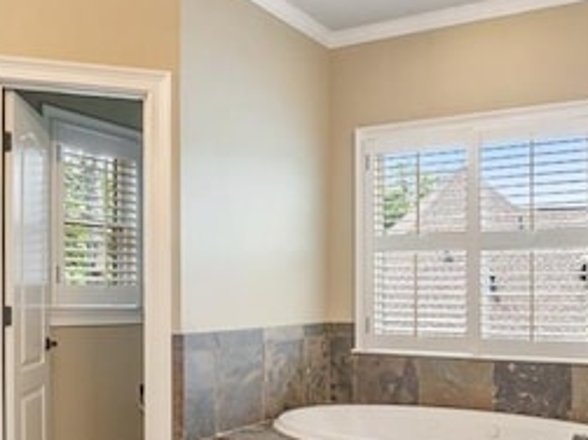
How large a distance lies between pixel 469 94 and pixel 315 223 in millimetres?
1070

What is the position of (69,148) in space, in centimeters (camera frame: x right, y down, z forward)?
(-119, -36, 365)

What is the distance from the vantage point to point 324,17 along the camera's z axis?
3.87m

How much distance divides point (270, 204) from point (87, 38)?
3.87ft

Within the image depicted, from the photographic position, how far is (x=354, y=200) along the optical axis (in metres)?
3.95

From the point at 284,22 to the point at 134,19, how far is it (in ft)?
3.31

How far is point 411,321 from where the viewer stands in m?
3.73

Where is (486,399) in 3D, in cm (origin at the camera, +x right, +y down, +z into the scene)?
(98, 92, 343)

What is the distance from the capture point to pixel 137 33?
2950 mm

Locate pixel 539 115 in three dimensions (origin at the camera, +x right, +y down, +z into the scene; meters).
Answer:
(1.22, -0.51, 3.49)

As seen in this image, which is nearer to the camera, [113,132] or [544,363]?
[544,363]

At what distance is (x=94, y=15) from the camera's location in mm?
2899

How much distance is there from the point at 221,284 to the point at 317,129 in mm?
1259

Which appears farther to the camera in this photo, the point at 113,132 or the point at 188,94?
the point at 113,132

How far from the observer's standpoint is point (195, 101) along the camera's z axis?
10.0 ft

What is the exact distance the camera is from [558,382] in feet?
10.8

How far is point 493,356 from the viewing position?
3.46 m

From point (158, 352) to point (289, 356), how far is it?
0.89 m

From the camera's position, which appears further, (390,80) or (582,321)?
(390,80)

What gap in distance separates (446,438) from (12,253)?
2.23 m

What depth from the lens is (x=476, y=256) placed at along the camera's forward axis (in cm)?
358
